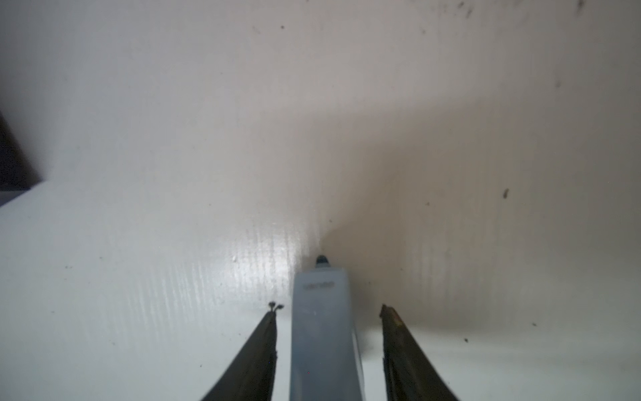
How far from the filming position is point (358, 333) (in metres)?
0.11

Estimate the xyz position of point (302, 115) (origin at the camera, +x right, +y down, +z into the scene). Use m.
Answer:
(-0.010, -0.032, 0.096)

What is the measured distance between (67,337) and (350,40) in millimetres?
214

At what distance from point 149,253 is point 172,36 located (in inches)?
3.78

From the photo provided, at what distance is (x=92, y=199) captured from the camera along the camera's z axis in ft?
0.37

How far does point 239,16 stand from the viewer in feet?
0.30

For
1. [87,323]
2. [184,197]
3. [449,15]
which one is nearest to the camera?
[449,15]

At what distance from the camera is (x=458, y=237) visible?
9.9 cm

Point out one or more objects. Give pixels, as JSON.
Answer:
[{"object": "light-blue stapler", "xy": [322, 329]}]

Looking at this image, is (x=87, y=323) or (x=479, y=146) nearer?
(x=479, y=146)

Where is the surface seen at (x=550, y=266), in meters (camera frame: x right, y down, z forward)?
(0.096, 0.028, 0.096)

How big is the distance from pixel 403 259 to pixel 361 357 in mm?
54

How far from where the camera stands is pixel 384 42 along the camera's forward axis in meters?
0.09

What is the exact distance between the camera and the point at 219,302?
4.61 inches

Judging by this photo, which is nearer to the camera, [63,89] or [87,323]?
[63,89]

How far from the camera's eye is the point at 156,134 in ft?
0.34

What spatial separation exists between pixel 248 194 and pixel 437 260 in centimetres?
9.1

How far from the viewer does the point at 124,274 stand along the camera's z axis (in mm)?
119
